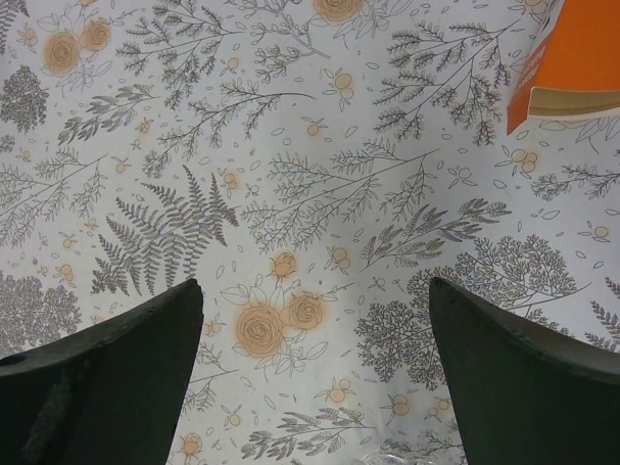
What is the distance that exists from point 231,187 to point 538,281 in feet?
0.779

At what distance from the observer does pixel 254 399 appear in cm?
31.8

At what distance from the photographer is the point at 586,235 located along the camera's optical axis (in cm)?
25.8

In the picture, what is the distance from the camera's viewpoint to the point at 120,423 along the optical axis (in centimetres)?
8.8

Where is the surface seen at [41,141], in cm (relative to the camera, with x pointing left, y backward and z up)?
(25.3, -37.9, 8.6)

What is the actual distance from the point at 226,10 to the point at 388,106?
0.523 ft

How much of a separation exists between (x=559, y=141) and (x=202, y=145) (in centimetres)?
26.6

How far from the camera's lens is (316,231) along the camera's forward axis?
307 mm

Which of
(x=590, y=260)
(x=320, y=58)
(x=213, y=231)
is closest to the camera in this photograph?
(x=590, y=260)

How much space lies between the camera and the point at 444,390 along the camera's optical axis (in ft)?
0.919

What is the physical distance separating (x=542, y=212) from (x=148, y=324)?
25.9cm

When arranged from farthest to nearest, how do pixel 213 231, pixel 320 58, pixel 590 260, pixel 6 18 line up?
pixel 6 18 → pixel 213 231 → pixel 320 58 → pixel 590 260

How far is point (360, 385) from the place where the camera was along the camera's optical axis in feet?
0.973

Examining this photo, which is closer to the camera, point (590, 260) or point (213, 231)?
point (590, 260)

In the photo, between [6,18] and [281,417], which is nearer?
[281,417]

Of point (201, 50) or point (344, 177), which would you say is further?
point (201, 50)

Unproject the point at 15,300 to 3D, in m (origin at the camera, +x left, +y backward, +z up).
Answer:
(0.282, -0.385, -0.066)

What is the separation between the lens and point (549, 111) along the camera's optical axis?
10.14 inches

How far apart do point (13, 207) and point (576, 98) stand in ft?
1.562

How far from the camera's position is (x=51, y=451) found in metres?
0.067

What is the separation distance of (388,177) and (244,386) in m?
0.200

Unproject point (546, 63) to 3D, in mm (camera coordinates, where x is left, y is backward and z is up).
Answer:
(-131, -218, 93)

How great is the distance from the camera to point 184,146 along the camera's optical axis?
1.111 ft
